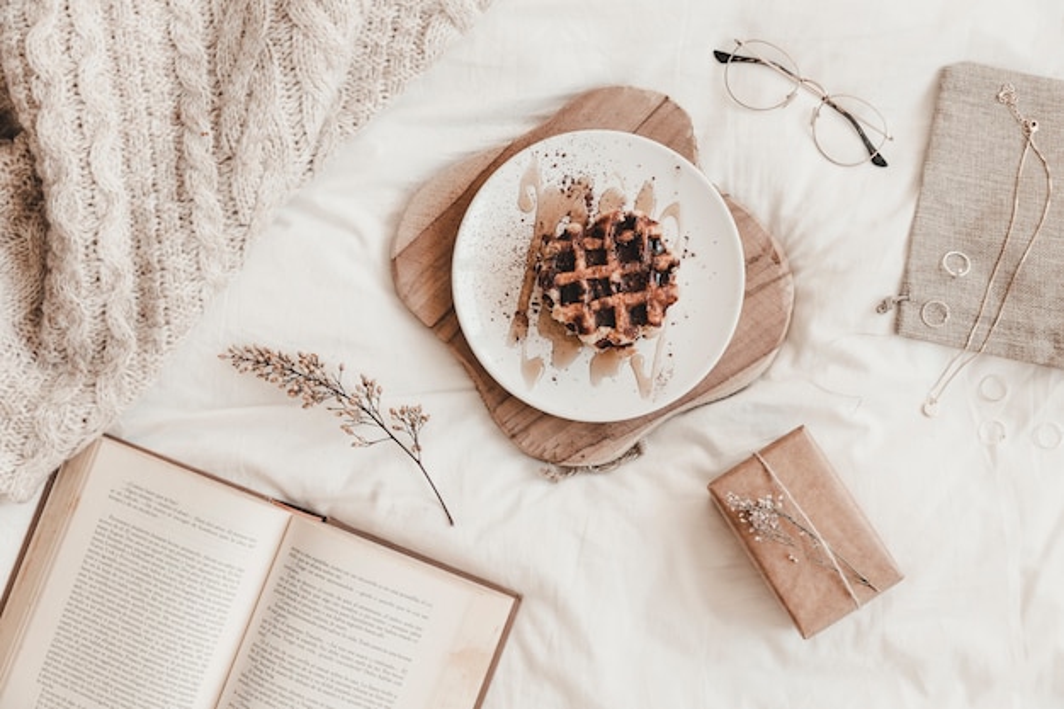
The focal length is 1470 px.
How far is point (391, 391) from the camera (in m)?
1.038
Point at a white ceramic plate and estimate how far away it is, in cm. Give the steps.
Pixel: (558, 352)
Opposite edges: (565, 135), (629, 417)
Size in pixels = √((629 − 565)² + (417 − 135)²) = 289 px
True size ≈ 20.1 cm
Depth = focal length × true size ÷ size in pixels = 1470 × 20.1 ÷ 289 = 102.2 cm
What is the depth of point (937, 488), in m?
1.012
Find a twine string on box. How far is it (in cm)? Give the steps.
Pixel: (816, 536)
Opposite edges: (755, 453), (860, 604)
Size in pixels = √((860 − 755)² + (604 − 453)²) = 184 px
True size ≈ 12.3 cm
Depth = focal length × true size ÷ size in pixels = 1470 × 12.3 ÷ 184 = 98.3 cm
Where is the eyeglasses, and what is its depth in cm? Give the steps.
Pixel: (781, 87)
Opposite edges: (718, 50), (886, 160)
Size in pixels = √((886 − 718)² + (160 − 50)²) = 201 px
True size ≈ 14.2 cm
Depth = focal length × true size ÷ size in pixels = 1470 × 14.2 ÷ 201 = 103.9 cm
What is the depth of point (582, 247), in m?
0.993
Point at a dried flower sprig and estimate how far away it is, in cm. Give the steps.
Pixel: (342, 400)
Opposite edges: (233, 345), (452, 517)
Size in pixels = √((452 − 233)² + (517 − 345)²) = 278 px
True size ≈ 19.4 cm
Depth = focal length × true size ÷ size in pixels = 1470 × 19.4 ÷ 278 = 102.6 cm
